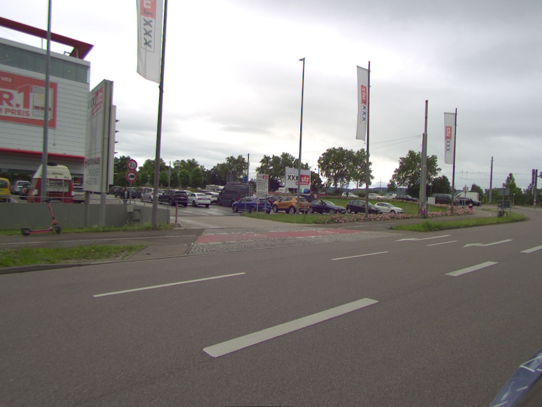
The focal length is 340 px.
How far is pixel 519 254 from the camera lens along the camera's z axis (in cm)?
1056

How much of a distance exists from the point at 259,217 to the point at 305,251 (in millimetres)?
13134

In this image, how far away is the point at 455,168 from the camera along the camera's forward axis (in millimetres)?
34957

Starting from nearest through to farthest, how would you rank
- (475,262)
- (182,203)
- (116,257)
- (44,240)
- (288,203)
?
1. (116,257)
2. (475,262)
3. (44,240)
4. (288,203)
5. (182,203)

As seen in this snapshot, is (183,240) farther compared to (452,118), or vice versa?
(452,118)

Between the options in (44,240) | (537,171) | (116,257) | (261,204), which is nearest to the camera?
(116,257)

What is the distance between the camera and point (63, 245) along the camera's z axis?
8.72 meters

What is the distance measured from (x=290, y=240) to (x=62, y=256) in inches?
307

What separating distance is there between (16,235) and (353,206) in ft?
117

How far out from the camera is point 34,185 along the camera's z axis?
1755 centimetres

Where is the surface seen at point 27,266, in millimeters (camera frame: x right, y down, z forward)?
(-5086, 1268, 6875)

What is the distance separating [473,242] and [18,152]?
63.7m

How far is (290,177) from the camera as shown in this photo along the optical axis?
73.2m

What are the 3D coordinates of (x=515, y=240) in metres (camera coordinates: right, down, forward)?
(10.33, 1.53, 14.56)

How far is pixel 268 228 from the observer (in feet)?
55.8

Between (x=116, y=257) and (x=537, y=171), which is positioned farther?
(x=537, y=171)

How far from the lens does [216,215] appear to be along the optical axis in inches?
943

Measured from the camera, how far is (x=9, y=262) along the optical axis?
22.6 ft

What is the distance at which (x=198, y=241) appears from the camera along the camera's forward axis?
37.6ft

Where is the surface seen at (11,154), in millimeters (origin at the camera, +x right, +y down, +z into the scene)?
(-45219, -8132, 56966)

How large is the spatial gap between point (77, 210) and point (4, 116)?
177 ft

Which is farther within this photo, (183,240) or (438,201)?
(438,201)

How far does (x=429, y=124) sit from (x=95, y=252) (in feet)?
93.4
